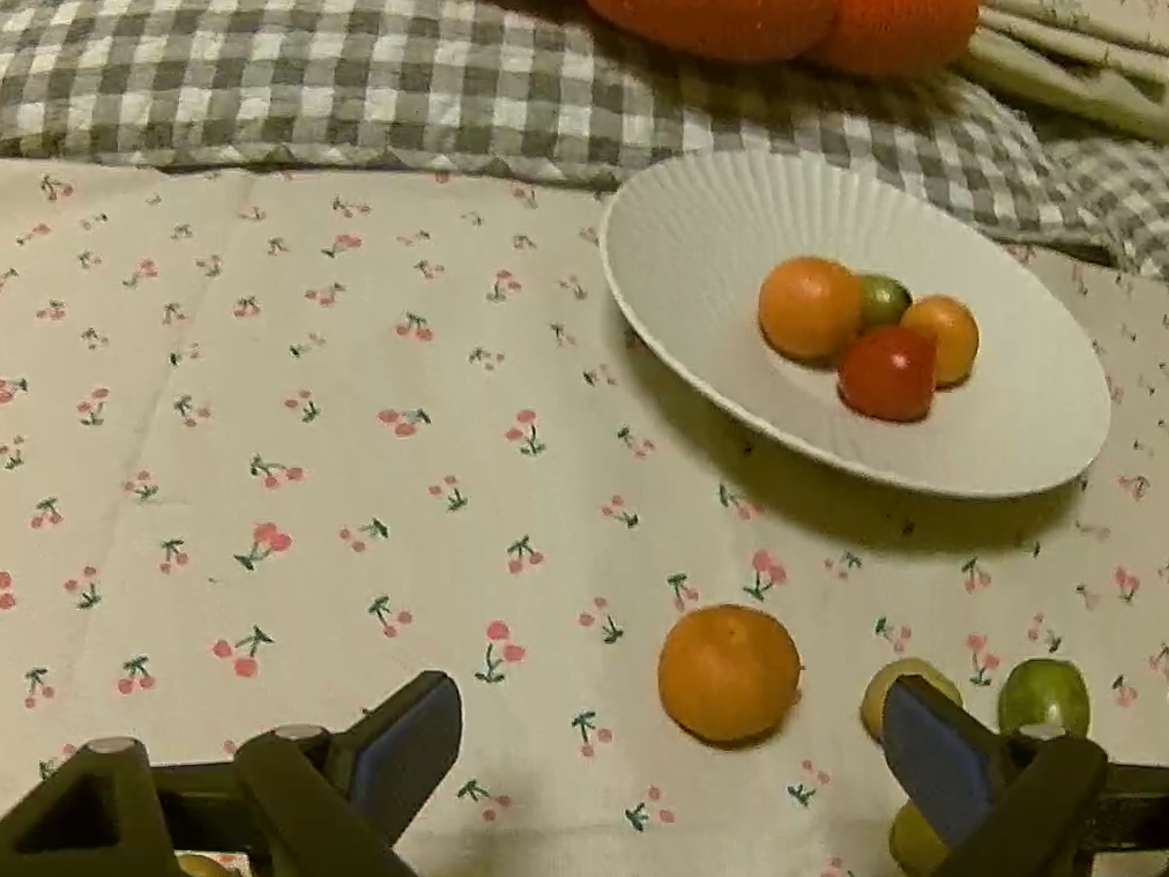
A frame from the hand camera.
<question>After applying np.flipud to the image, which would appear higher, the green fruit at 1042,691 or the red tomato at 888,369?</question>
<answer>the green fruit</answer>
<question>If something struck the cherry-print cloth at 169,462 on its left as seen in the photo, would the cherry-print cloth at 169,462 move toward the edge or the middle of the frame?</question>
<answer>the middle</answer>
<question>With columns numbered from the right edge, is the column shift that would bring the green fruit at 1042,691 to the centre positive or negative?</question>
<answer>positive</answer>
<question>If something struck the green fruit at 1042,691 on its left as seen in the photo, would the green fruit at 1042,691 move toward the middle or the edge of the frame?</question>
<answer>the edge</answer>
